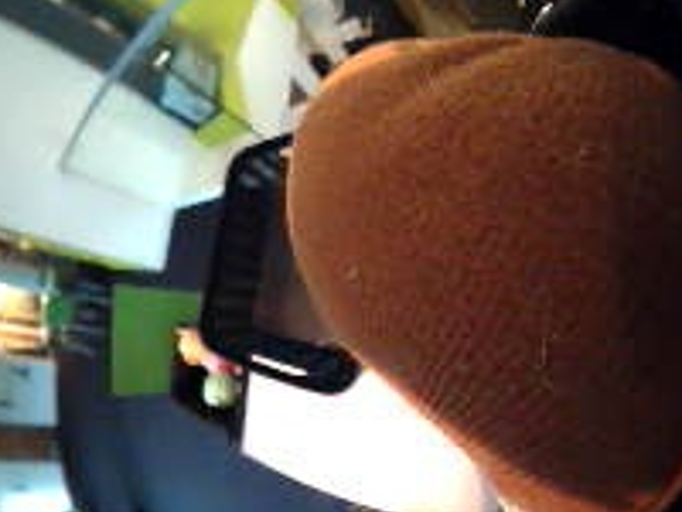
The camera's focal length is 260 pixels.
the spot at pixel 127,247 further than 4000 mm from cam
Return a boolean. false
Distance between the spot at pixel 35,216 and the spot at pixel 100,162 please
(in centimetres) 64 cm
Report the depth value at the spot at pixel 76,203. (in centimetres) 117 cm
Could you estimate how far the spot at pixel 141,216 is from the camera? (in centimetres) 164 cm
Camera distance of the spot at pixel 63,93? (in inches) 37 in
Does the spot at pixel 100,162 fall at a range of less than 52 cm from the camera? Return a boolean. false
